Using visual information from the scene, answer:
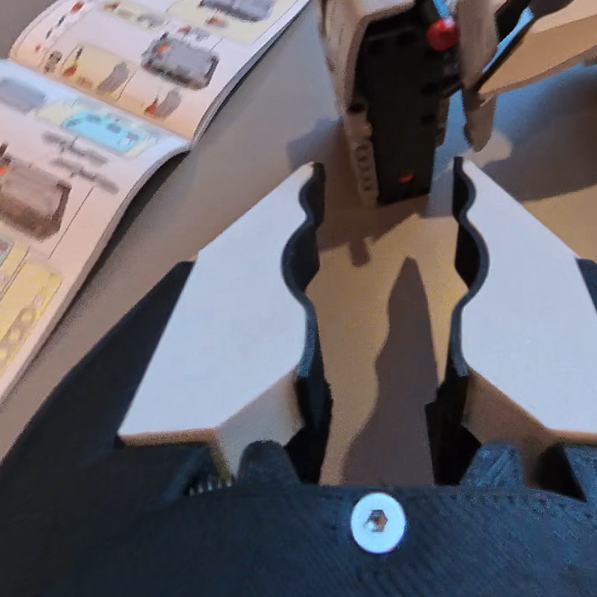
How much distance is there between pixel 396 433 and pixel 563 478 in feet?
0.416

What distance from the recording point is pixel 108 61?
0.246 meters

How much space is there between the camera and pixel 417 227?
20.1 centimetres

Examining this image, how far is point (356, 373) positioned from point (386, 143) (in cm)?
9.3

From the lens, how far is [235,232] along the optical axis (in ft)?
0.348

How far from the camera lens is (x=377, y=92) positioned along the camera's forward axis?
125 mm

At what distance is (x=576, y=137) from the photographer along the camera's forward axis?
19.4 cm

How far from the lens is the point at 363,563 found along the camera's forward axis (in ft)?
0.175

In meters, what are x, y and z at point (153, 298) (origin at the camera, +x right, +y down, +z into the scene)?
(-0.026, -0.002, 0.094)

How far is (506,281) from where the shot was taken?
0.082 m

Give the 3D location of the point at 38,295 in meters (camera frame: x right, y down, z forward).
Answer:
(-0.104, -0.006, 0.220)

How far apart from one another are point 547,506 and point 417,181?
6.16 inches

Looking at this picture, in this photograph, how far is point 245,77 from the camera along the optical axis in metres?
0.238

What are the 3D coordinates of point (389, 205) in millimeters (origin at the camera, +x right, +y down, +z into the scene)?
(44, -44, 205)

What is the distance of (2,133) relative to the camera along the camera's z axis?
0.766 ft
